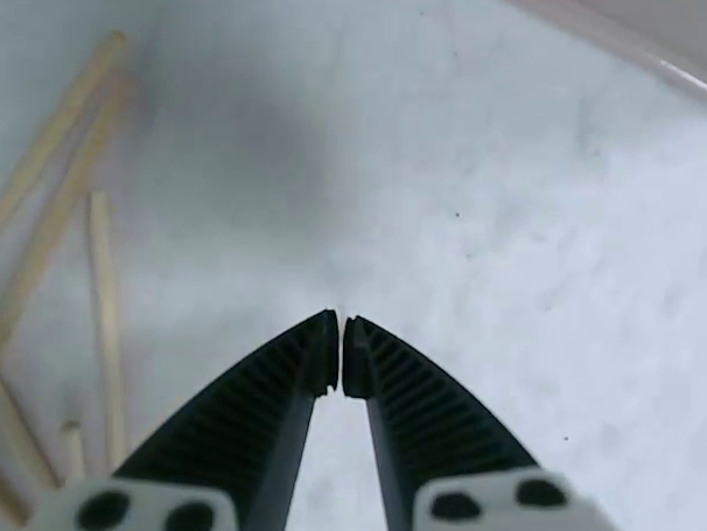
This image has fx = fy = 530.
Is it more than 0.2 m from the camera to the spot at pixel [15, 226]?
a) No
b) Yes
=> a)
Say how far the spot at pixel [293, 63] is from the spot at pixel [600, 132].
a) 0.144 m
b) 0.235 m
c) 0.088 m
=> c)
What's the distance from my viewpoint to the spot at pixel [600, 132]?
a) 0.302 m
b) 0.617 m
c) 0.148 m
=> c)
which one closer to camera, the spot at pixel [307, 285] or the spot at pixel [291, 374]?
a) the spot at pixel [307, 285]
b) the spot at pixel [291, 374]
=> b)
